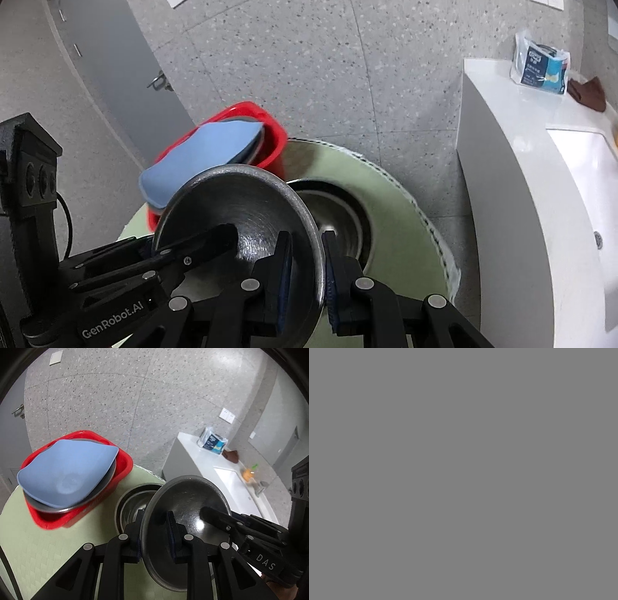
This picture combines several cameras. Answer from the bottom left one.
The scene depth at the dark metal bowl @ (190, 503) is 14 cm.
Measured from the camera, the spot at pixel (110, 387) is 62 cm away.
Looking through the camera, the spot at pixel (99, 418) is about 78 cm away.
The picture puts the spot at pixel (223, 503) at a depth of 14 cm.
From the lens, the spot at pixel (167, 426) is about 100 cm away.
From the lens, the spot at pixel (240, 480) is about 91 cm away.
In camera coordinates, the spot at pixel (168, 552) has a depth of 11 cm.
